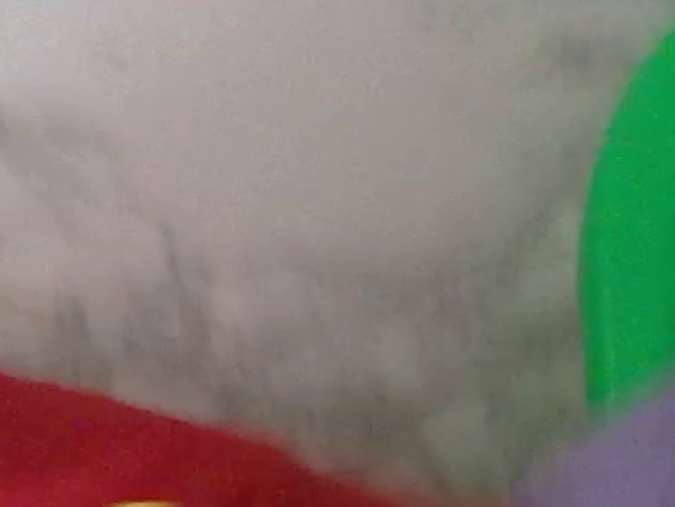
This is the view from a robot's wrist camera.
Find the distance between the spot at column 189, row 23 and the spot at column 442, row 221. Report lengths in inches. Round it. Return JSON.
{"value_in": 4}
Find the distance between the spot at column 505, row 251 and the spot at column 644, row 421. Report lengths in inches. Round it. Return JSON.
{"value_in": 4}
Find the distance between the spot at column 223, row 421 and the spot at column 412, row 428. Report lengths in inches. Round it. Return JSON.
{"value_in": 2}
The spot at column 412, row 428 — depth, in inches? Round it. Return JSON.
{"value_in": 10}
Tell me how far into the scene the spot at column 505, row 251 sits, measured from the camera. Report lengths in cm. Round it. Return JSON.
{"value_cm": 25}
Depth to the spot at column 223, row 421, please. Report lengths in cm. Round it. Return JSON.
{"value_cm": 25}
